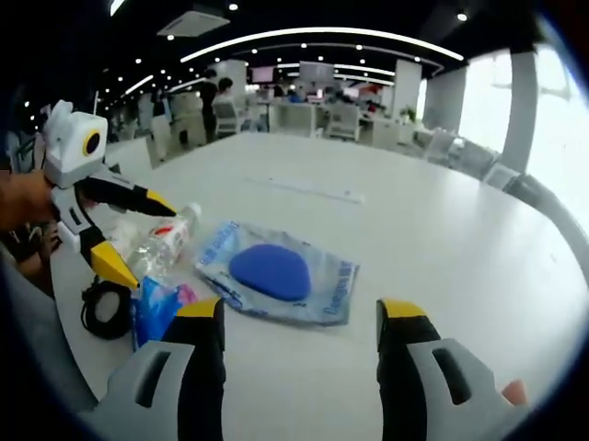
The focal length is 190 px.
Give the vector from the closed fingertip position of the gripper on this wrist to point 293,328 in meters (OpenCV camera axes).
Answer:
(-0.017, 0.069, 0.065)

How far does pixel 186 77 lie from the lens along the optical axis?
3.603 meters

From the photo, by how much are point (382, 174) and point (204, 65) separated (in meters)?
5.621

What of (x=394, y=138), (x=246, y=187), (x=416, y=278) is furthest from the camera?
(x=394, y=138)

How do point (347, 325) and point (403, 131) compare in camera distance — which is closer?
point (347, 325)

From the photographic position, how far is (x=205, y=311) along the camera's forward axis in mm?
84

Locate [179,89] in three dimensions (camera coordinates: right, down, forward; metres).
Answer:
(-3.038, -3.239, 3.481)

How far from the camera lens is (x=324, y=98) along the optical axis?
2876 mm

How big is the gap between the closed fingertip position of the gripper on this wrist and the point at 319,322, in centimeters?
8.0

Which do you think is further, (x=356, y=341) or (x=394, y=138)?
(x=394, y=138)

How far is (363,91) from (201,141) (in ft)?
14.528

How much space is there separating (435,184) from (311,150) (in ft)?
1.659

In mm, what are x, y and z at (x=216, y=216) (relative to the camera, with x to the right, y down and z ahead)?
(-162, -1, 363)

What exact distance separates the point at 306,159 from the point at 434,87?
5654 millimetres

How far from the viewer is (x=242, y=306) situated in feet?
0.673

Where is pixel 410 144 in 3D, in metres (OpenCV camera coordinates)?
(1.790, -1.153, 2.601)

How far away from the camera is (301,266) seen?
25.0 cm

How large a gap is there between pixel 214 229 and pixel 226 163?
37.0 cm

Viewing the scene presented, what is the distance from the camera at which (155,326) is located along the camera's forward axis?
5.37 inches

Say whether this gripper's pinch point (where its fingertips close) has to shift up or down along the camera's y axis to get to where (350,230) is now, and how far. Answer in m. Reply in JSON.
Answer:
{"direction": "up", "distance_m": 0.031}

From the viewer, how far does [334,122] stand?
2756 mm

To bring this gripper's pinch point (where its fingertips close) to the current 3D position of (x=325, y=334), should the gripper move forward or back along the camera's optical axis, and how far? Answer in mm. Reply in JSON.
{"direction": "forward", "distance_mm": 58}

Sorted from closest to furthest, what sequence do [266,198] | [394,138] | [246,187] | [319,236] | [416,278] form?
[416,278] → [319,236] → [266,198] → [246,187] → [394,138]

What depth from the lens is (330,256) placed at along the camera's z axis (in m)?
0.270

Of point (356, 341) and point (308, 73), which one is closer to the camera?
point (356, 341)

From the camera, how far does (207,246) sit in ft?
0.836

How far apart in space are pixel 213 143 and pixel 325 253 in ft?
2.907
